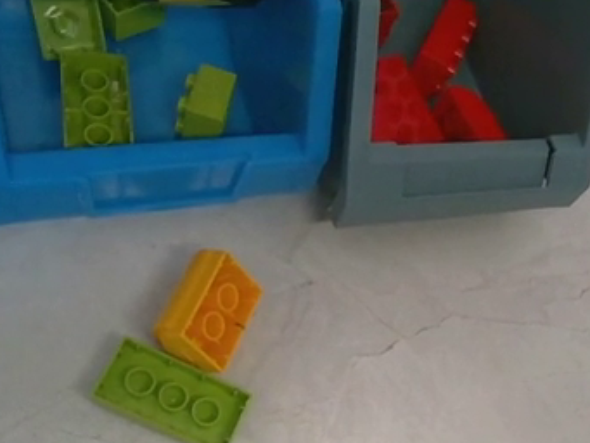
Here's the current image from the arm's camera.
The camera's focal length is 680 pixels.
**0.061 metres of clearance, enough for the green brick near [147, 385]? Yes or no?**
Yes.

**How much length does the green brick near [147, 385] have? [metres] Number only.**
0.062

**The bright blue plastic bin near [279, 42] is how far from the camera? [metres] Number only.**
0.324

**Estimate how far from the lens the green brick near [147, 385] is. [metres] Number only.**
0.303

